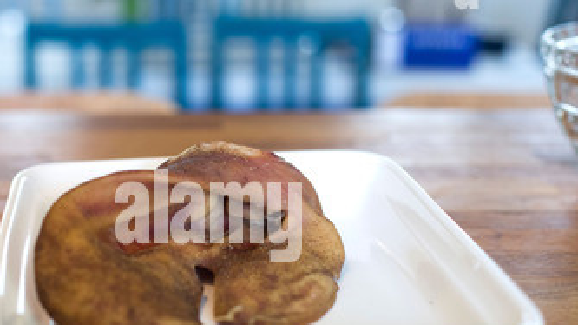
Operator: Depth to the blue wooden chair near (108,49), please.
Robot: 3.0 metres
